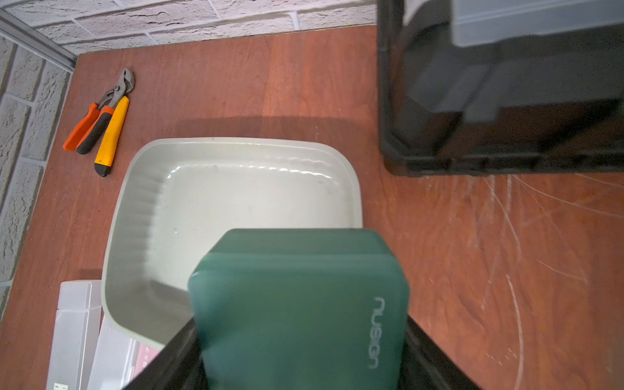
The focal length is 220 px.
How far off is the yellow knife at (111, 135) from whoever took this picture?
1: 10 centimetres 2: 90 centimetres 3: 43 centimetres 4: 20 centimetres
3
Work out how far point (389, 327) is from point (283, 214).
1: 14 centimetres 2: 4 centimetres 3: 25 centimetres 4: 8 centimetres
3
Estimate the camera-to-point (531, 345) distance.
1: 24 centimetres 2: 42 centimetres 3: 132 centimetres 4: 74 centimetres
1
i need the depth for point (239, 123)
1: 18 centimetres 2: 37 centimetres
2
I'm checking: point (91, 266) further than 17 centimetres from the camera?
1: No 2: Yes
2
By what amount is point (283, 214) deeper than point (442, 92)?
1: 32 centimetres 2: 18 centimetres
2
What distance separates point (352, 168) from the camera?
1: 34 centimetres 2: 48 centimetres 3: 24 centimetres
3
